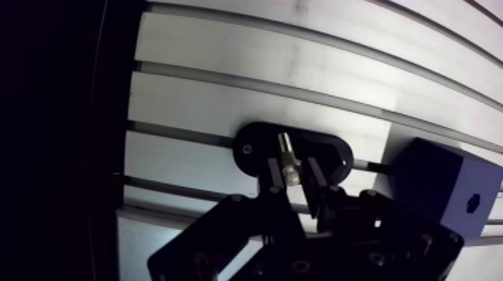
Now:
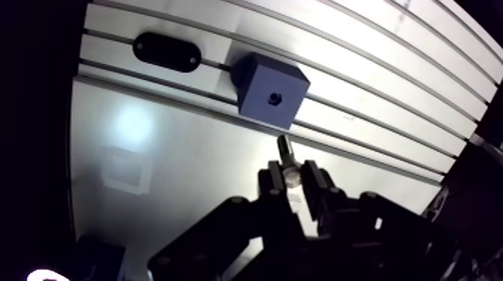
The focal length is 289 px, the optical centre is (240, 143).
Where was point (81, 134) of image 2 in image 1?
out of view
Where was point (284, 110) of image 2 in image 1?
[479, 215]
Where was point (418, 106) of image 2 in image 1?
out of view
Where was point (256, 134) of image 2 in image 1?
hidden
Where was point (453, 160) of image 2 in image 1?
out of view
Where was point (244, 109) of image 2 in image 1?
hidden
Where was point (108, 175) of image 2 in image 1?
out of view
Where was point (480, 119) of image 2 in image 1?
out of view
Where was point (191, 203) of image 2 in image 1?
out of view
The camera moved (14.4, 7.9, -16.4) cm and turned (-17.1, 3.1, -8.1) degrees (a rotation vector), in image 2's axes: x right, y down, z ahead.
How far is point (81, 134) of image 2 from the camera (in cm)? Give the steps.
Same point in image 1: out of view, so can't triangulate
Depth by eye ≈ 45.0 cm
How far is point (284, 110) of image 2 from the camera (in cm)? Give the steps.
Same point in image 1: (479, 215)
Lens distortion: too large to triangulate
Depth by eye ≈ 38.3 cm
